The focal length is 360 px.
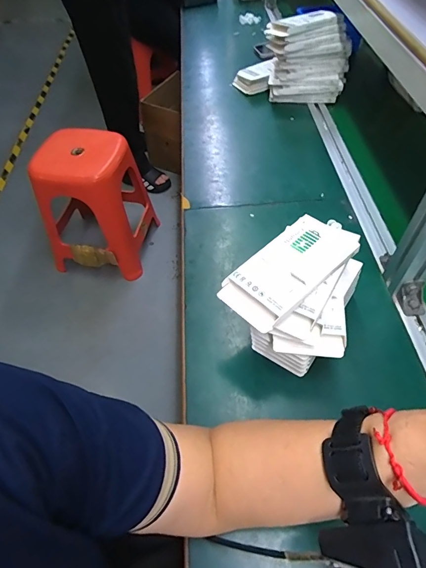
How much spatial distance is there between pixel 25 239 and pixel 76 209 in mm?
251

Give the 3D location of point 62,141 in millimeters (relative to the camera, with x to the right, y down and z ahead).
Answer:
(-504, -478, 1188)

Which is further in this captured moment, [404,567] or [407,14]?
[407,14]

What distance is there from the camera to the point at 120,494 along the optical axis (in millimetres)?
241

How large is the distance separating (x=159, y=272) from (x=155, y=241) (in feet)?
0.70

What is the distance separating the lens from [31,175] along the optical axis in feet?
3.57

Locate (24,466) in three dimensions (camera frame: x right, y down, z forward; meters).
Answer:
(-0.095, 0.092, 0.181)

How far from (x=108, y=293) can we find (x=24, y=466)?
126.7 cm

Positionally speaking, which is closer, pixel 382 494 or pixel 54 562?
pixel 54 562

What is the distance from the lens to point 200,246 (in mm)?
571

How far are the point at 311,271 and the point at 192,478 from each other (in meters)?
0.23

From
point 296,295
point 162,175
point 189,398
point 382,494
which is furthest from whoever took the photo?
point 162,175

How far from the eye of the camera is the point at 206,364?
0.46 m

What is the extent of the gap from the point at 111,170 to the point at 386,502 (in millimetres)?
1121

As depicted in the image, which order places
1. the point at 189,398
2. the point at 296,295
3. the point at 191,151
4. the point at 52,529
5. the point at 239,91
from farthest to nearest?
the point at 239,91 → the point at 191,151 → the point at 189,398 → the point at 296,295 → the point at 52,529

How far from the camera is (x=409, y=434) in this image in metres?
0.23

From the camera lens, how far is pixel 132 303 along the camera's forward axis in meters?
1.38

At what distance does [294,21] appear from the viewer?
27.93 inches

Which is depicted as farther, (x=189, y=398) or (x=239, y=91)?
(x=239, y=91)

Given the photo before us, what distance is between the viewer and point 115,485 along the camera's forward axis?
238mm

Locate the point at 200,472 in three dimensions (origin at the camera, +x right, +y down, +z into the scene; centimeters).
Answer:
(-1.0, 15.2, 28.7)

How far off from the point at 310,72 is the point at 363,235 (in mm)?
429

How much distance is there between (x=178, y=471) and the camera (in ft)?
0.91
